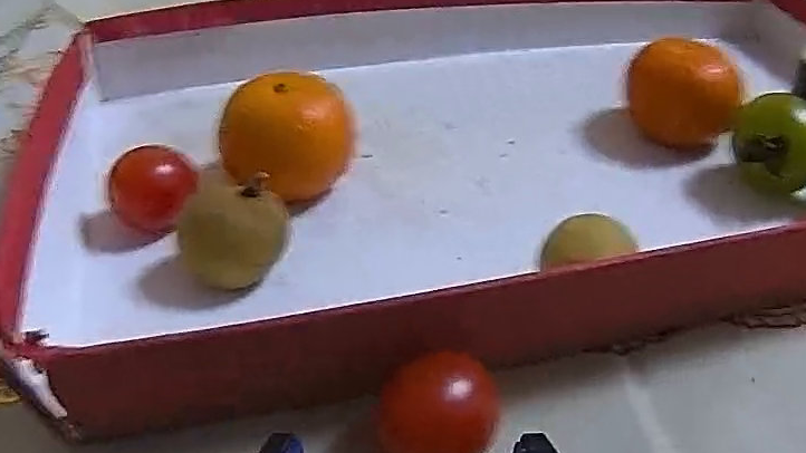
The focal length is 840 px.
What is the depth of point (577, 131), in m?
0.297
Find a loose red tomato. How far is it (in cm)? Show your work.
Location: (439, 413)
Opposite edges: (376, 427), (500, 404)
Size in the image = sqrt((500 - 376)**2 + (427 - 404)**2) = 126 px
True size ~ 2.5 cm
Distance from the camera = focal length * true size / size in the image = 840 * 2.5 / 126 = 16.7 cm
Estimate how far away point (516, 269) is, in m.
0.231
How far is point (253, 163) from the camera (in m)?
0.243
